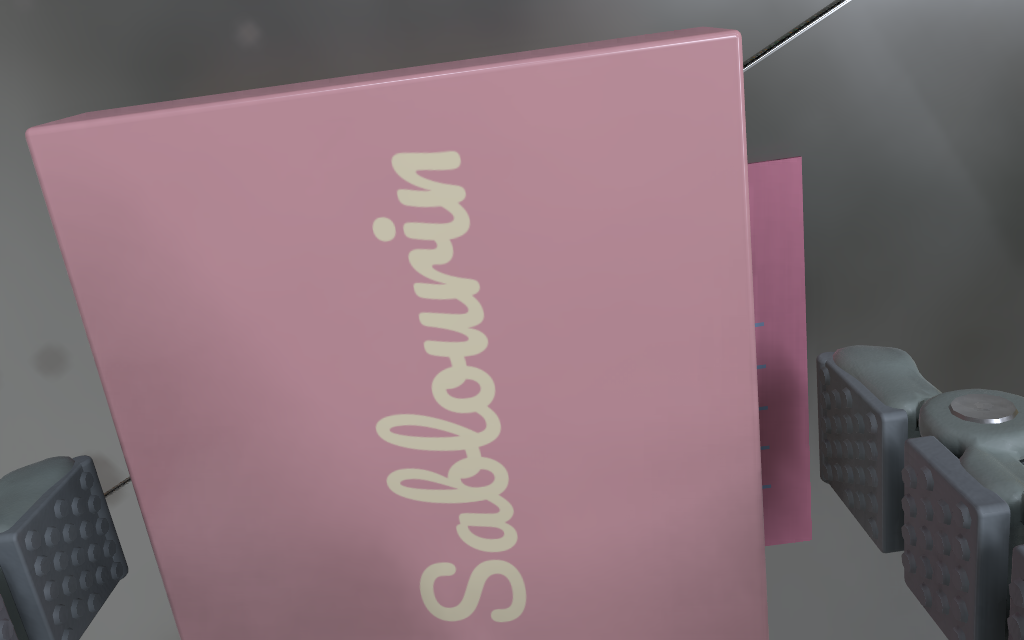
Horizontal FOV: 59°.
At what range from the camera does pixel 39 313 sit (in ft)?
0.528

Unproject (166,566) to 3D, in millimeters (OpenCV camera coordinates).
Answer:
(-50, 36, 130)

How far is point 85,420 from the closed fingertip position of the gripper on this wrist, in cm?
7.4

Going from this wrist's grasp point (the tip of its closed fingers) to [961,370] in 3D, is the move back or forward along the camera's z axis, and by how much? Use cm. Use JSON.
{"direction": "forward", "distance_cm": 2.1}

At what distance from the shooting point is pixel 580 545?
130 millimetres

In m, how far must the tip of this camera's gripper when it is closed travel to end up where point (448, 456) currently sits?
0.023

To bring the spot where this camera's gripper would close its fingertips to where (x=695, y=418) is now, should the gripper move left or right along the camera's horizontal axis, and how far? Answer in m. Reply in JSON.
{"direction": "right", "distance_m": 0.034}

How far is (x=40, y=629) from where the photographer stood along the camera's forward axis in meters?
0.128

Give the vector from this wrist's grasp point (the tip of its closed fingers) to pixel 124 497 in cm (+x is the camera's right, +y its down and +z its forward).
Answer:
(-6.6, 1.1, 2.6)

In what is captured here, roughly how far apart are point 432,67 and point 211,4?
5.0cm

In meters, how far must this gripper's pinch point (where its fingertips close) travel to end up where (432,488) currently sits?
0.021

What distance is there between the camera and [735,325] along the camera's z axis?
0.393ft

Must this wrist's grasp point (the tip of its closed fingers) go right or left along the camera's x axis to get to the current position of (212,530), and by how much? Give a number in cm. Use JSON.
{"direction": "left", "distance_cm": 3.4}

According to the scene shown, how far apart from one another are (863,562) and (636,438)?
0.085 meters

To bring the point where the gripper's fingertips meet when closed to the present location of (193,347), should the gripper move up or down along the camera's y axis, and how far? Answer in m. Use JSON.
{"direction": "up", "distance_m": 0.020}

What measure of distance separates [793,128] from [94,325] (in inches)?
4.46

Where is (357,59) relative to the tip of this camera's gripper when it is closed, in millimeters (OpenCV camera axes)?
(-17, -66, 0)

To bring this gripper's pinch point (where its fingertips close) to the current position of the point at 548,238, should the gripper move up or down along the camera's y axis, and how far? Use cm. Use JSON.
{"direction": "up", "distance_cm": 3.4}

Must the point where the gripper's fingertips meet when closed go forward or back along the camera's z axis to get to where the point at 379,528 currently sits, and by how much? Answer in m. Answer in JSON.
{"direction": "back", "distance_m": 0.019}

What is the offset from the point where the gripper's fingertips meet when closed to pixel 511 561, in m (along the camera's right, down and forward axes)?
(0.008, 0.012, -0.017)
